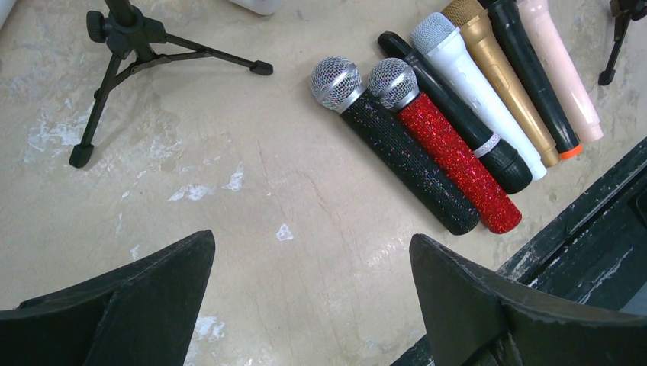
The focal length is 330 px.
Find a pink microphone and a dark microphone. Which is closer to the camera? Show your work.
Pink microphone: at (546, 42), depth ~ 40.2 cm
Dark microphone: at (340, 93), depth ~ 31.0 cm
Compare the depths: 31.0 < 40.2
Answer: dark microphone
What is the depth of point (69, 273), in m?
0.274
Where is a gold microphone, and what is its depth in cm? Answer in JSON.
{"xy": [481, 46], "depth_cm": 37.7}
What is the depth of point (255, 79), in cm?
33.4
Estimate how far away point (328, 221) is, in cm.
34.1
